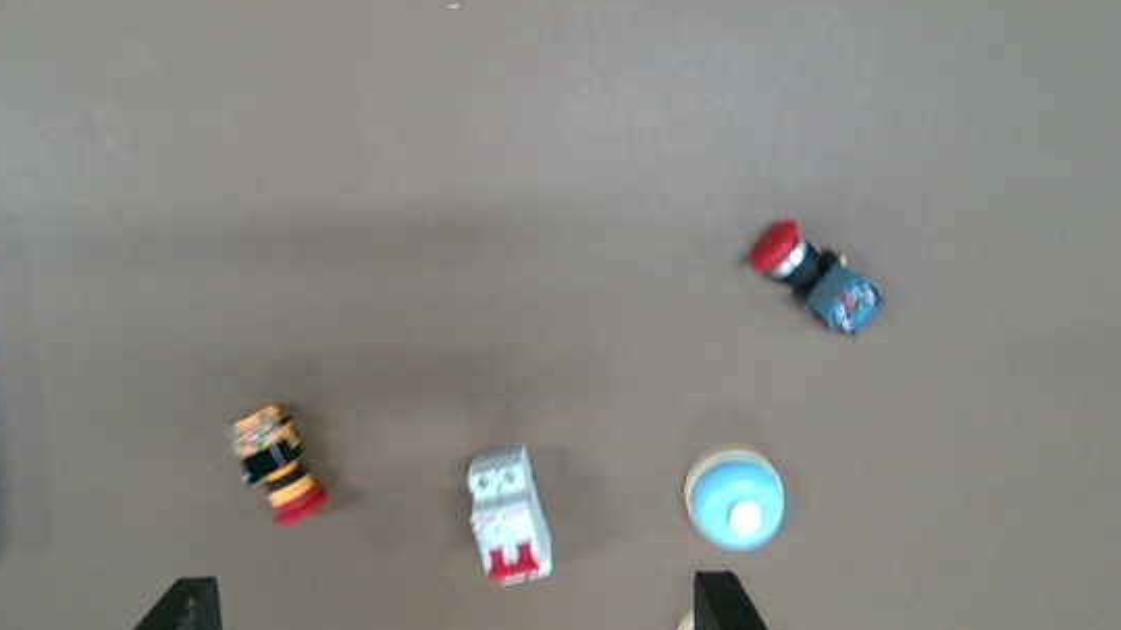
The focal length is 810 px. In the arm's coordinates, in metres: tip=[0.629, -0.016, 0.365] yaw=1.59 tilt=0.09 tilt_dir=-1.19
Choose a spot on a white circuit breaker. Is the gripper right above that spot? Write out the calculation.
White circuit breaker: pixel (512, 533)
Where the gripper would land: (534, 304)
Offset right in the picture ~ -0.012 m
Offset up in the picture ~ -0.131 m
Picture right, in the arm's axes = (cos(yaw), sin(yaw)) = (cos(1.59), sin(1.59)) = (-0.019, 1.000)
Picture up, in the arm's axes = (-sin(yaw), cos(yaw)) = (-1.000, -0.019)
Move = offset right * picture right + offset up * picture up = -0.012 * (-0.019, 1.000) + (-0.131) * (-1.000, -0.019) = (0.131, -0.010) m
Goal = tip + move = (0.629, -0.016) + (0.131, -0.010) = (0.760, -0.026) m
Length of the move = sqrt(0.131**2 + (-0.010)**2) = 0.131 m
Lined up (within 0.02 m)? 0.131 >= 0.02, so no
